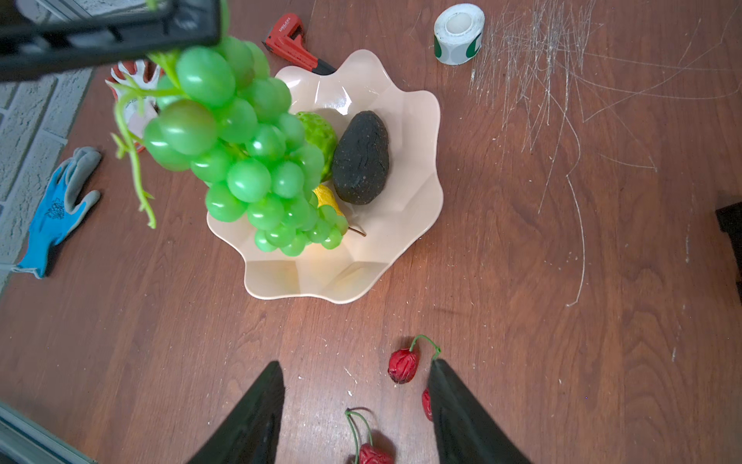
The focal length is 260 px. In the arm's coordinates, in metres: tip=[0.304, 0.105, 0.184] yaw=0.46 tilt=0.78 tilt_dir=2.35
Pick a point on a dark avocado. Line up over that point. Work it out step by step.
Dark avocado: pixel (361, 158)
Where the gripper would land: (407, 328)
Gap right in the picture: about -0.030 m
Gap up in the picture: about 0.147 m
Picture right, in the arm's axes = (cos(yaw), sin(yaw)) = (cos(0.46), sin(0.46)) = (0.896, 0.444)
Picture up, in the arm's axes = (-sin(yaw), cos(yaw)) = (-0.444, 0.896)
Move = gap right * picture right + gap up * picture up = -0.030 * (0.896, 0.444) + 0.147 * (-0.444, 0.896) = (-0.092, 0.118) m
Target = tip + move = (0.304, 0.105) + (-0.092, 0.118) = (0.212, 0.223) m
Distance to move = sqrt((-0.092)^2 + 0.118^2) = 0.150 m
Lined up before the move (within 0.02 m)? 0.150 >= 0.02, so no
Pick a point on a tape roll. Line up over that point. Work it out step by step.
Tape roll: pixel (457, 34)
Where the gripper would land: (407, 328)
Gap right in the picture: about 0.074 m
Gap up in the picture: about 0.297 m
Picture right, in the arm's axes = (cos(yaw), sin(yaw)) = (cos(0.46), sin(0.46)) = (0.896, 0.444)
Picture up, in the arm's axes = (-sin(yaw), cos(yaw)) = (-0.444, 0.896)
Move = gap right * picture right + gap up * picture up = 0.074 * (0.896, 0.444) + 0.297 * (-0.444, 0.896) = (-0.066, 0.299) m
Target = tip + move = (0.304, 0.105) + (-0.066, 0.299) = (0.238, 0.404) m
Distance to move = sqrt((-0.066)^2 + 0.299^2) = 0.306 m
Lined up before the move (within 0.02 m)? 0.306 >= 0.02, so no
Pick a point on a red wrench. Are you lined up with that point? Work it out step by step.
Red wrench: pixel (292, 45)
Where the gripper would land: (407, 328)
Gap right in the picture: about -0.145 m
Gap up in the picture: about 0.364 m
Picture right, in the arm's axes = (cos(yaw), sin(yaw)) = (cos(0.46), sin(0.46)) = (0.896, 0.444)
Picture up, in the arm's axes = (-sin(yaw), cos(yaw)) = (-0.444, 0.896)
Move = gap right * picture right + gap up * picture up = -0.145 * (0.896, 0.444) + 0.364 * (-0.444, 0.896) = (-0.292, 0.262) m
Target = tip + move = (0.304, 0.105) + (-0.292, 0.262) = (0.012, 0.367) m
Distance to move = sqrt((-0.292)^2 + 0.262^2) = 0.392 m
Lined up (within 0.02 m)? 0.392 >= 0.02, so no
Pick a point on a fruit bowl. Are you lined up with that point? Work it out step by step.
Fruit bowl: pixel (341, 277)
Where the gripper would land: (407, 328)
Gap right in the picture: about -0.059 m
Gap up in the picture: about 0.046 m
Picture right, in the arm's axes = (cos(yaw), sin(yaw)) = (cos(0.46), sin(0.46)) = (0.896, 0.444)
Picture up, in the arm's axes = (-sin(yaw), cos(yaw)) = (-0.444, 0.896)
Move = gap right * picture right + gap up * picture up = -0.059 * (0.896, 0.444) + 0.046 * (-0.444, 0.896) = (-0.073, 0.015) m
Target = tip + move = (0.304, 0.105) + (-0.073, 0.015) = (0.231, 0.120) m
Distance to move = sqrt((-0.073)^2 + 0.015^2) = 0.075 m
Lined up (within 0.02 m)? 0.075 >= 0.02, so no
